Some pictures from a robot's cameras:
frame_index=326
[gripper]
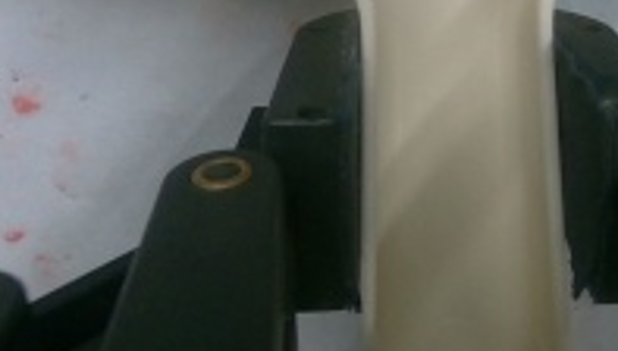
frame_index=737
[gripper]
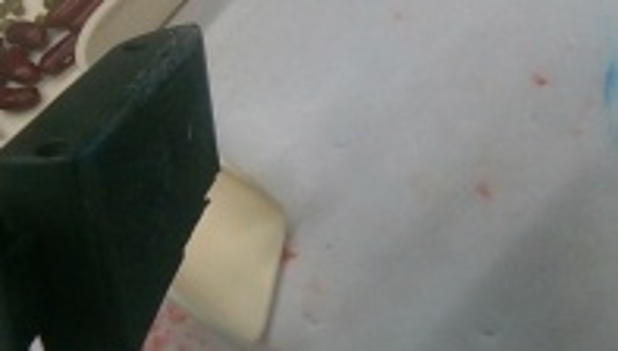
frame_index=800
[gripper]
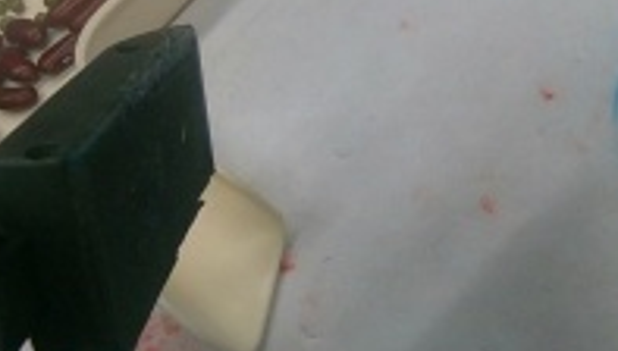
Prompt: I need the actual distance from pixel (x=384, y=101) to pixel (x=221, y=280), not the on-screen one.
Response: 5.5 cm

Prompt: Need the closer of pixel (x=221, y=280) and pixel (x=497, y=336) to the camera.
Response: Pixel (x=497, y=336)

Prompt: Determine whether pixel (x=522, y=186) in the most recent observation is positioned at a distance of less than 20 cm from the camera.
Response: Yes

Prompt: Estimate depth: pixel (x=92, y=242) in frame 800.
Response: 8.1 cm

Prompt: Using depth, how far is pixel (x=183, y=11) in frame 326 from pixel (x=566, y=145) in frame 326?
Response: 6.6 cm

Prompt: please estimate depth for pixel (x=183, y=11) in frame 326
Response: 11.3 cm

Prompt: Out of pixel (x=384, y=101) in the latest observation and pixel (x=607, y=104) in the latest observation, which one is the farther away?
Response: Pixel (x=384, y=101) in the latest observation

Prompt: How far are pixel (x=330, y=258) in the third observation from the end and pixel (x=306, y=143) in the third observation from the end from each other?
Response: 1.3 cm

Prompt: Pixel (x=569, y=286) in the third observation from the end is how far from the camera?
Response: 8.8 cm

